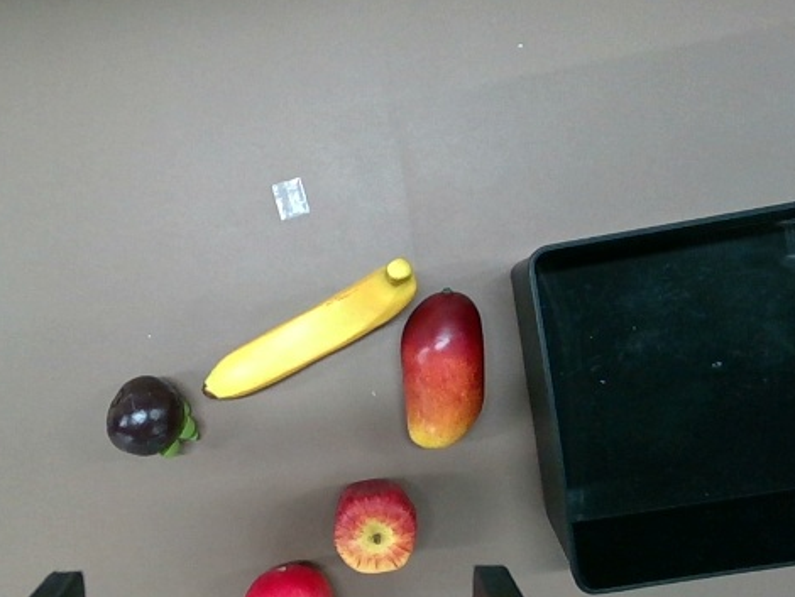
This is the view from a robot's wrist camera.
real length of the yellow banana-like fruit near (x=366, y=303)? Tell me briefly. Probably 18.5 centimetres.
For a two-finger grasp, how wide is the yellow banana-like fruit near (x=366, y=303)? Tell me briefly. About 3.6 centimetres across.
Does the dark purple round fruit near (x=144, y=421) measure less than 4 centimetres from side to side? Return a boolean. False
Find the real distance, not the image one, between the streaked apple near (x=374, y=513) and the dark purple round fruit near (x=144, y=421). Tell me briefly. About 18.7 centimetres apart.
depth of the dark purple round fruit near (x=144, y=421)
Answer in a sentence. It's roughly 49.9 centimetres from the lens.
